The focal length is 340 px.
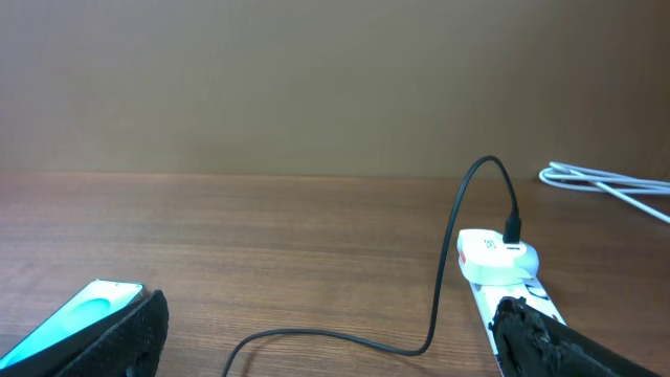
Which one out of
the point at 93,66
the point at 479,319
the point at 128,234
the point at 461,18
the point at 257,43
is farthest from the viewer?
the point at 93,66

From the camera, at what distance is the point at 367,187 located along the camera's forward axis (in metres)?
0.60

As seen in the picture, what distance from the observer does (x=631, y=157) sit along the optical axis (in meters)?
0.59

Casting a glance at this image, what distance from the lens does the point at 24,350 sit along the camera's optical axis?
0.30 m

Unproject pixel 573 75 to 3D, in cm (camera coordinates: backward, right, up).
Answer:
(-54.2, 38.9, 18.0)

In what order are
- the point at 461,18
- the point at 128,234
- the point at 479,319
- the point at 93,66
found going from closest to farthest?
the point at 479,319
the point at 128,234
the point at 461,18
the point at 93,66

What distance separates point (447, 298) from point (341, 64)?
39.7 cm

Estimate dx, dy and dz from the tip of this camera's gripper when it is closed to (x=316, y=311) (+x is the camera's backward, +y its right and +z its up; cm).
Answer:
(-24.5, -1.5, -8.9)

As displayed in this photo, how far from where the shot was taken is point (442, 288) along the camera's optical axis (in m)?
0.37

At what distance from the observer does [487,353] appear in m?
0.29

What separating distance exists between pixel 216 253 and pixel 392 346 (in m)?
0.25

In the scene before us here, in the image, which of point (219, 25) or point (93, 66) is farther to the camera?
point (93, 66)

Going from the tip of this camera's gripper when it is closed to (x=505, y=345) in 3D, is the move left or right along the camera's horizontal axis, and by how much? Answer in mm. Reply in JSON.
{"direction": "right", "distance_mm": 46}

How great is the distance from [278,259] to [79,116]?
1.715 feet

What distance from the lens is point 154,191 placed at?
1.987 feet

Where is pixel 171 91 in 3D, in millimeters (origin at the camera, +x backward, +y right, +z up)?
(-606, -288, 172)

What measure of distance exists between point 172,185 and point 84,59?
0.877 feet

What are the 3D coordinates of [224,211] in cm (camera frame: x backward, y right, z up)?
(-53.2, -16.8, -3.7)

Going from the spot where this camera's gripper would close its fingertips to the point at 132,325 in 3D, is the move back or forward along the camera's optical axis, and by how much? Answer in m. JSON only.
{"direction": "back", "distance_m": 0.017}

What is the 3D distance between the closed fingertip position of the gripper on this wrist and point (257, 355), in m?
0.24

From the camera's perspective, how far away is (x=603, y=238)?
44.7cm

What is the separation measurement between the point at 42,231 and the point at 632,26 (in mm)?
924

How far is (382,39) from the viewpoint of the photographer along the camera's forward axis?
54.0 cm

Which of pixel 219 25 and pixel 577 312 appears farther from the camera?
pixel 219 25

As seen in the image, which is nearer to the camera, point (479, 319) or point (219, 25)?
point (479, 319)

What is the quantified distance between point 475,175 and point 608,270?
0.27 meters

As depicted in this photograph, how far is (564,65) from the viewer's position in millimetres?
536
